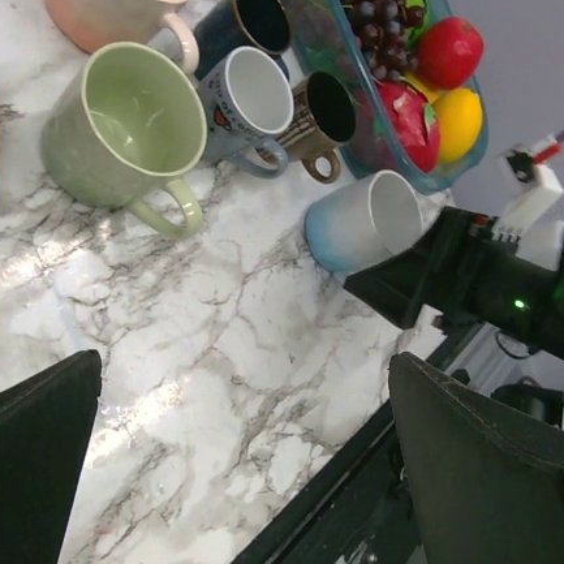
### Suppose the image is cut down the middle and the two halves trade places. Would the cream mug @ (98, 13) then sit in the left-hand half?
No.

### To approach the cream mug, should a gripper at the image's centre head right or left in the picture?
Left.

